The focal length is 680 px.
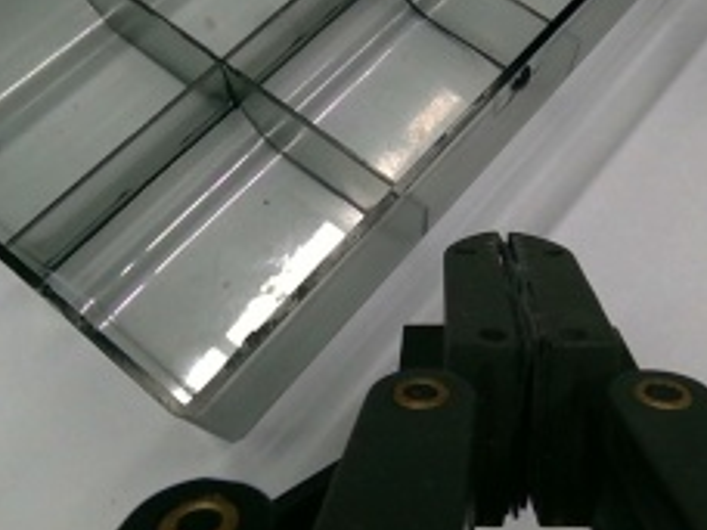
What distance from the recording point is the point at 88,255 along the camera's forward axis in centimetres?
17.4

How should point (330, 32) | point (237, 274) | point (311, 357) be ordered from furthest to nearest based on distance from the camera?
point (330, 32) → point (237, 274) → point (311, 357)

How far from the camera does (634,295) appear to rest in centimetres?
15.7

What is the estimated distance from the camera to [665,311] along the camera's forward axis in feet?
0.51

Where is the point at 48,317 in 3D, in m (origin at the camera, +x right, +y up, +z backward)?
(-0.071, -0.013, -0.170)

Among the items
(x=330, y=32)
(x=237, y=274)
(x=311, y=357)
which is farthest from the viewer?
(x=330, y=32)

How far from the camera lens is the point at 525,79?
0.447 feet

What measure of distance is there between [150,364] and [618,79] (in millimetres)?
144

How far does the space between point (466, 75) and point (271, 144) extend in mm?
57

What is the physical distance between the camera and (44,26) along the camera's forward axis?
0.20m

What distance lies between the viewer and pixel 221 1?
0.668 feet

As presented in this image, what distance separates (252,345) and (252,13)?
12.1 cm

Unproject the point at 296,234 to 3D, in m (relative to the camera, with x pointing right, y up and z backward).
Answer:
(-0.013, 0.008, -0.171)

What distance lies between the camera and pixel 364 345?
0.16 metres

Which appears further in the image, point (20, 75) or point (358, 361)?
point (20, 75)

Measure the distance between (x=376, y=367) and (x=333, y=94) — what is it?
77 millimetres

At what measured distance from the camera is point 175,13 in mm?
203

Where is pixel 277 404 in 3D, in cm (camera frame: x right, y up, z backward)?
(-1.7, -3.2, -15.6)

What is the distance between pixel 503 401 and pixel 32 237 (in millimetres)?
138

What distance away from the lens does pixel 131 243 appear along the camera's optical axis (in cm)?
17.5

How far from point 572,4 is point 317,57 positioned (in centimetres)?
7.8

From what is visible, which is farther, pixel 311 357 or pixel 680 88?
pixel 680 88
